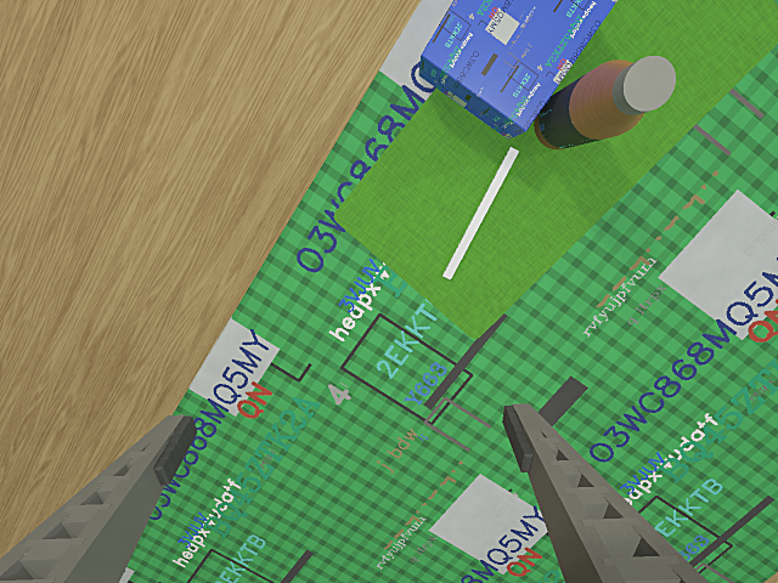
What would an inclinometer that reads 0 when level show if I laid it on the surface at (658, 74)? about 0°
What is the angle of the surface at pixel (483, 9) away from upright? about 90°
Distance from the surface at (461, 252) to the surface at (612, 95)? about 0.18 m
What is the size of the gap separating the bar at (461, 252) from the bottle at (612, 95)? about 0.02 m
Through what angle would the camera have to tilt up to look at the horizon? about 75°
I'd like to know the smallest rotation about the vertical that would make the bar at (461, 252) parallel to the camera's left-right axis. about 65°
